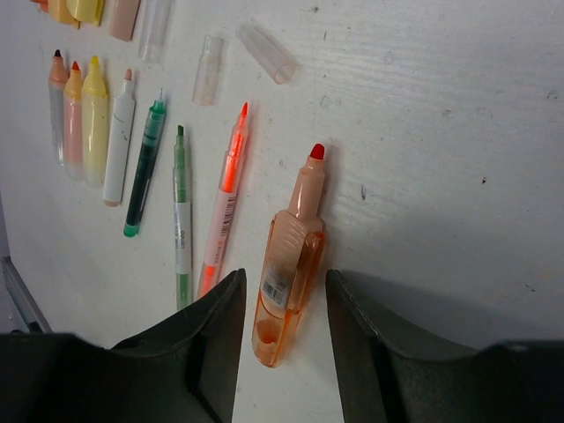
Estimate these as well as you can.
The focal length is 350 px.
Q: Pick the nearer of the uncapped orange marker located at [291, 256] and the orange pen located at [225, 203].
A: the uncapped orange marker
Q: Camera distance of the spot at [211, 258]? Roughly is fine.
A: 20 cm
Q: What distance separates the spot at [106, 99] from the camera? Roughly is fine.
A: 26 cm
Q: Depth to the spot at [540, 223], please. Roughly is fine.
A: 10 cm
